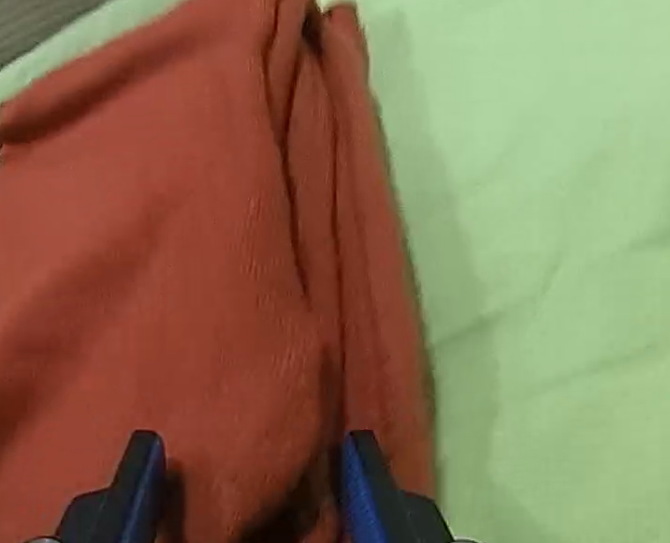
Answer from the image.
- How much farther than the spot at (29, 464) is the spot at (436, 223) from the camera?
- 1.8 inches
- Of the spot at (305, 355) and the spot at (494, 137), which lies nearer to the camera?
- the spot at (305, 355)
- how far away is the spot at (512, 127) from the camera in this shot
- 7.9 inches
